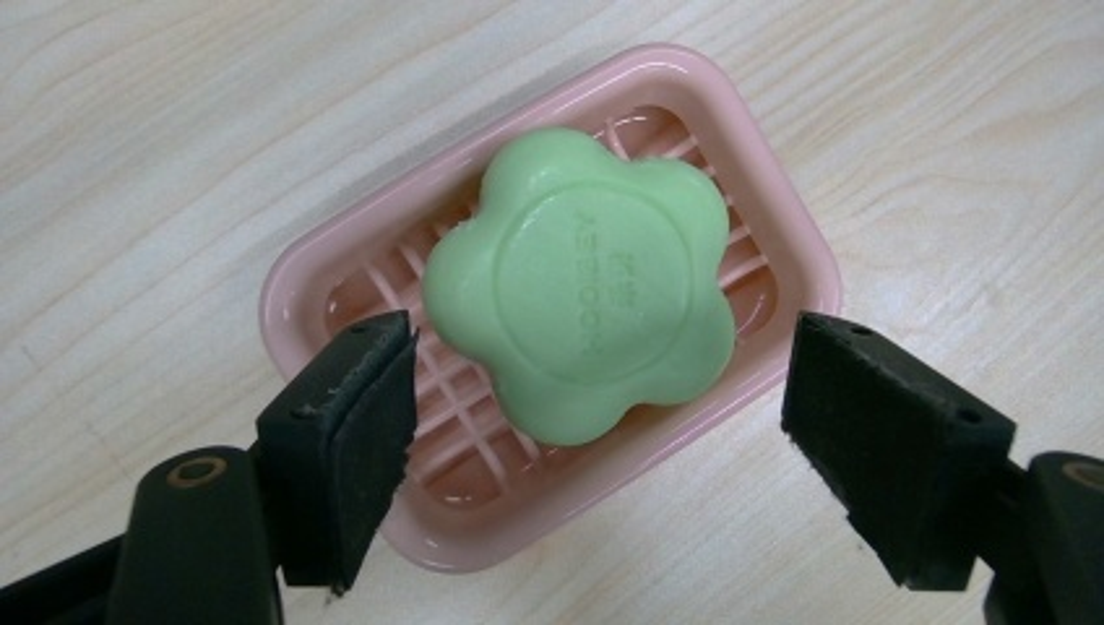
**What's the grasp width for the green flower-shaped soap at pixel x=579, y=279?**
2.3 inches.

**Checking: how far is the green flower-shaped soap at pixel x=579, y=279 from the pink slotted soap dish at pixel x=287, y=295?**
2.6 inches.

